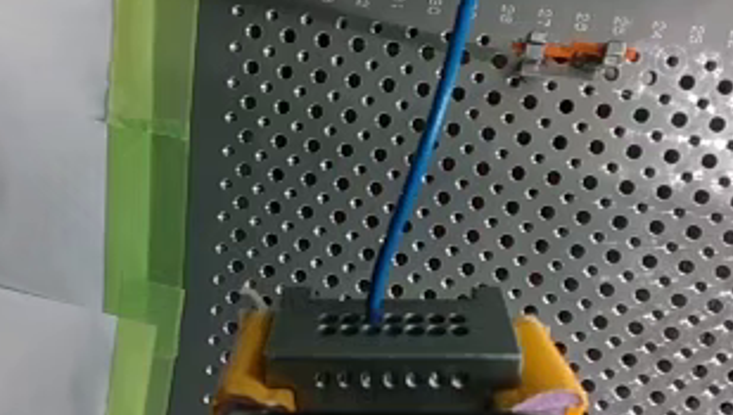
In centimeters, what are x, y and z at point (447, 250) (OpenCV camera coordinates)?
(4.8, 2.5, 42.0)

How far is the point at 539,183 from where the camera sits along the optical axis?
0.405 metres

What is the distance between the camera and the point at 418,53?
403 millimetres

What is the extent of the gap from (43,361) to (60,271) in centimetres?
6.6

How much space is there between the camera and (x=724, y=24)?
37.7 centimetres

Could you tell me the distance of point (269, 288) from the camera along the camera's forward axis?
44.0cm

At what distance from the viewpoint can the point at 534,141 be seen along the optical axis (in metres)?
0.402

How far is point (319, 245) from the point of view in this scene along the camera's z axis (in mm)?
430

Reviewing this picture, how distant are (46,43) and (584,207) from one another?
0.330m

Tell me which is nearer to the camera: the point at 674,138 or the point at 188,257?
the point at 674,138

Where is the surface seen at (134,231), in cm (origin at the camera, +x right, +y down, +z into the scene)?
(-14.4, 1.5, 44.6)

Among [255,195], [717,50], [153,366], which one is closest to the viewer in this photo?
[717,50]

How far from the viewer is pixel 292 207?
428 millimetres

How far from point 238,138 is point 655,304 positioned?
262mm

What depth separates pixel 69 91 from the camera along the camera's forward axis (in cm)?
43.7

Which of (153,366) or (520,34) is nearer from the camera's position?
(520,34)

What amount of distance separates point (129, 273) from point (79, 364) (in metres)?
0.074
